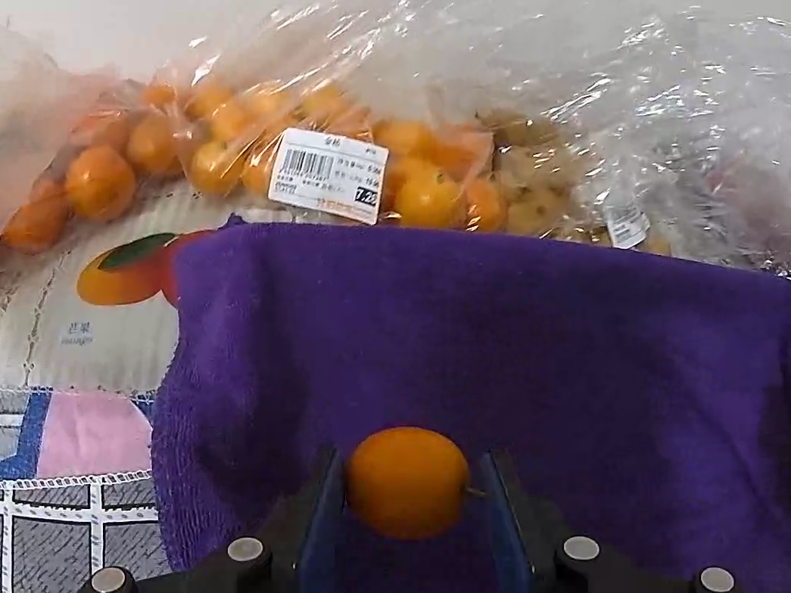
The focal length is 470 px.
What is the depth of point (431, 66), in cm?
19.7
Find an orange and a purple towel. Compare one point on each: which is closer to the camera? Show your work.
Orange: pixel (408, 478), depth ≈ 10.9 cm
Purple towel: pixel (643, 389), depth ≈ 20.1 cm
Compare the depths: 10.9 < 20.1
Answer: orange
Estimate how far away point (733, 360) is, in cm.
22.5
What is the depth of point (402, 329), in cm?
18.2
